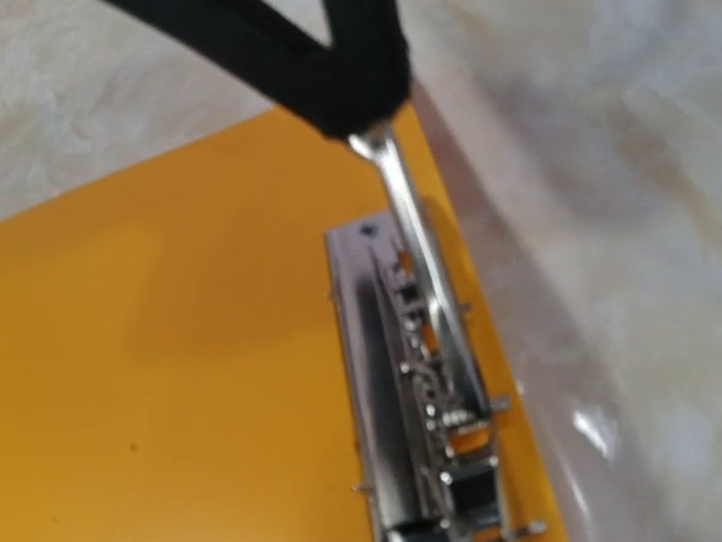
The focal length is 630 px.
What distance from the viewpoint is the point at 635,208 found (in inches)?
6.43

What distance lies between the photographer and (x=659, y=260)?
155 mm

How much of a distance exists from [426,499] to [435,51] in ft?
0.506

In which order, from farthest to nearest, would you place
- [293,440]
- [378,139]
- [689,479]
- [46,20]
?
[46,20] → [293,440] → [689,479] → [378,139]

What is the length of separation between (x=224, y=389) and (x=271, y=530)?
4.0cm

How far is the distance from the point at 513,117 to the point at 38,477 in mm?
180

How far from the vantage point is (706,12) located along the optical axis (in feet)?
0.613

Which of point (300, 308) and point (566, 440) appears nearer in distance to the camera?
point (566, 440)

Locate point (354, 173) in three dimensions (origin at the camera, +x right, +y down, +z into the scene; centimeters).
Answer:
(-0.2, -3.0, 19.0)

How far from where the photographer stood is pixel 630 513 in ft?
0.428

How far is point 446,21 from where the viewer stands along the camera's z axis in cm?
21.5

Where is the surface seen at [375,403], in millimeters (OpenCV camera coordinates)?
(3, 26, 123)

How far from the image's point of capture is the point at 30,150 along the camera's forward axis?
9.84 inches

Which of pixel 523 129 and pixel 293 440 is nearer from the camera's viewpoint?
pixel 293 440

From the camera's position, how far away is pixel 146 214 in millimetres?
205

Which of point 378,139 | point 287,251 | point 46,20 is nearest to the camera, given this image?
point 378,139

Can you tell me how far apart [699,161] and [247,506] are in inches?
6.05

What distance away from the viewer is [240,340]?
17.1 centimetres

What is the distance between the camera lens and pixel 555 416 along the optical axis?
145 mm

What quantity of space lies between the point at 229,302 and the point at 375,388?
0.223 ft

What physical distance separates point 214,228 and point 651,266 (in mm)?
127

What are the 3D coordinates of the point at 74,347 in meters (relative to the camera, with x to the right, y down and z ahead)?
(-0.090, 0.024, 0.186)

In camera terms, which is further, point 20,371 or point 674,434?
point 20,371
